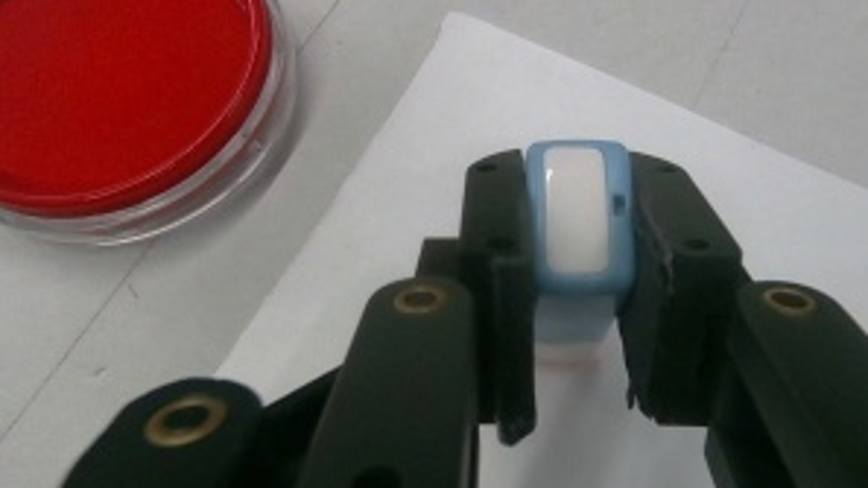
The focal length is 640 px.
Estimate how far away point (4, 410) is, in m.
0.127
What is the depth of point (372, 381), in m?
0.065
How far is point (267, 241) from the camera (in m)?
0.138
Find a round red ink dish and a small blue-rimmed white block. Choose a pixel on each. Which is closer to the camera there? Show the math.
Round red ink dish: at (106, 62), depth ≈ 13.9 cm
Small blue-rimmed white block: at (580, 182), depth ≈ 10.4 cm
Depths: 10.4 < 13.9
Closer: small blue-rimmed white block
